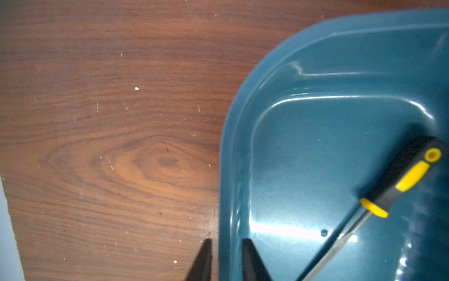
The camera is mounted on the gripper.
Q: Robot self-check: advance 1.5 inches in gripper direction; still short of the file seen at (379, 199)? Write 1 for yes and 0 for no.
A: 0
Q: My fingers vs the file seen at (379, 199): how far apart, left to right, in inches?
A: Right 4.5 inches
